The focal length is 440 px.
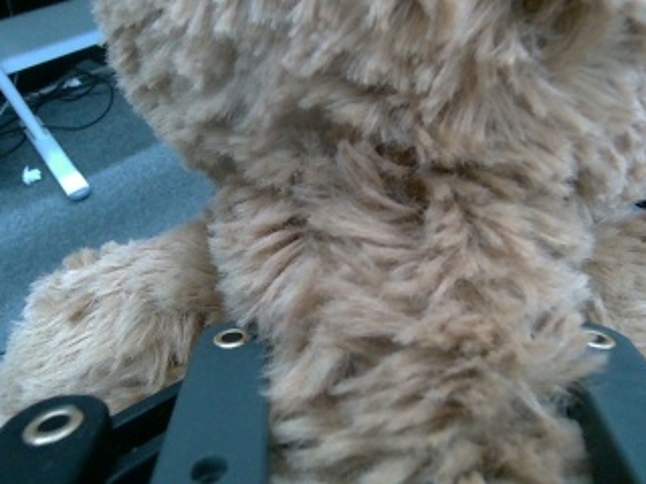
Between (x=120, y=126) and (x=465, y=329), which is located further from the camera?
(x=120, y=126)

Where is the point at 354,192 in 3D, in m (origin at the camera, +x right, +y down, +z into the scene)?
(0.006, -0.009, 0.076)

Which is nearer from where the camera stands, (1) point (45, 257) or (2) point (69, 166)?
(1) point (45, 257)

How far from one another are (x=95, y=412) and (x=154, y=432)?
1.1 centimetres

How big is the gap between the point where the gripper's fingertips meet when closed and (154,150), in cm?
161.1

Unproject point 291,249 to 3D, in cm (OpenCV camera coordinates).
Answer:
(-0.5, 0.1, 7.9)

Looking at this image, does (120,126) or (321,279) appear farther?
(120,126)

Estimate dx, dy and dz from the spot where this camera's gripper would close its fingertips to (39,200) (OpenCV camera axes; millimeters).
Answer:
(-920, -140, 1323)

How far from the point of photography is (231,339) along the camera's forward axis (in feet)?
0.270

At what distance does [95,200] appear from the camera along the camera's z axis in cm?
142.7

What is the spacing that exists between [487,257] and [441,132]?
0.072 feet

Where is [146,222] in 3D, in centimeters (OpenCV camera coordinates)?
(-53.7, -5.9, 136.2)

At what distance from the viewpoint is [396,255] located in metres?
0.072

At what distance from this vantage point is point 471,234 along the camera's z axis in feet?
0.235

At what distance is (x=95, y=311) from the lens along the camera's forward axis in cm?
9.5

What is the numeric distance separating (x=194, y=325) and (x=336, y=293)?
3.6cm

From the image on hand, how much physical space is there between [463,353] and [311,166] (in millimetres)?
41

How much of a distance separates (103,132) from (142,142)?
168 millimetres

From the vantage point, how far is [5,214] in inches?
55.36

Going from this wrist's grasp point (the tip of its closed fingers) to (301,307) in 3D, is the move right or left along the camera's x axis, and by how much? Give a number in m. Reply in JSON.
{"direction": "left", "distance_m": 0.018}

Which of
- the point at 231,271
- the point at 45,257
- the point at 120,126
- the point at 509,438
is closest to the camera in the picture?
the point at 509,438

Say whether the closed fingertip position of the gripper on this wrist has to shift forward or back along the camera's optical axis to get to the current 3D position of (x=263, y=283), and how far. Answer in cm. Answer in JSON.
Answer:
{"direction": "back", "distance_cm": 3.4}

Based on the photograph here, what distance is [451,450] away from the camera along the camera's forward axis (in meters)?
0.061

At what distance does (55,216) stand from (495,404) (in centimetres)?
158.1

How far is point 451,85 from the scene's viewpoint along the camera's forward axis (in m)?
0.068

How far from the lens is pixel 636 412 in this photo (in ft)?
0.190

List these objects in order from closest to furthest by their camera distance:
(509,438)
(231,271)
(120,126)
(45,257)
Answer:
(509,438)
(231,271)
(45,257)
(120,126)
